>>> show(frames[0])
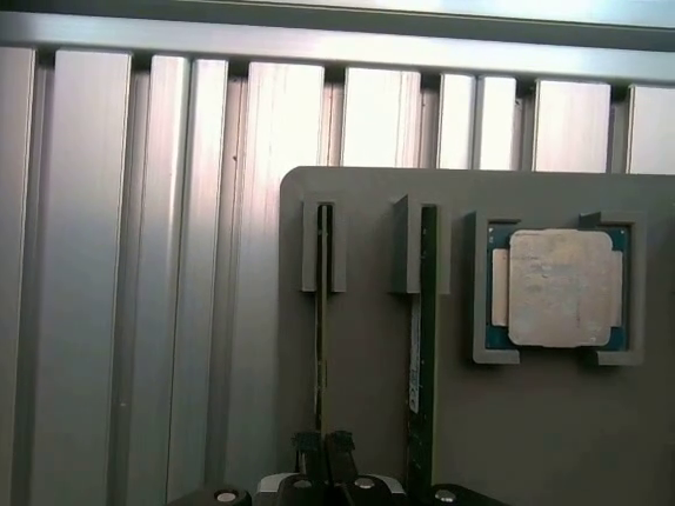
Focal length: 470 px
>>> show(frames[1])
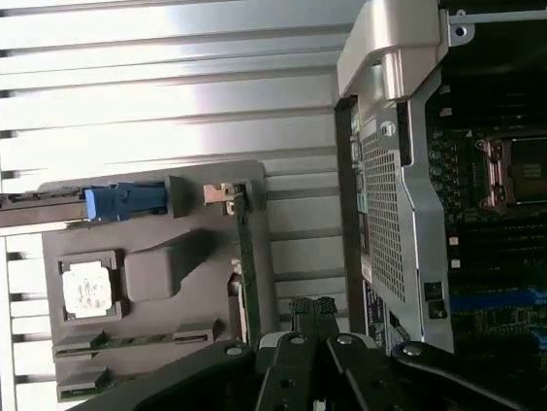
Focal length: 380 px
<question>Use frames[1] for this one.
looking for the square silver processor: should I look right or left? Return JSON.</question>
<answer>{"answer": "left"}</answer>
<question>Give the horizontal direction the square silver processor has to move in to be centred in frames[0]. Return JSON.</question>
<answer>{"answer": "left"}</answer>
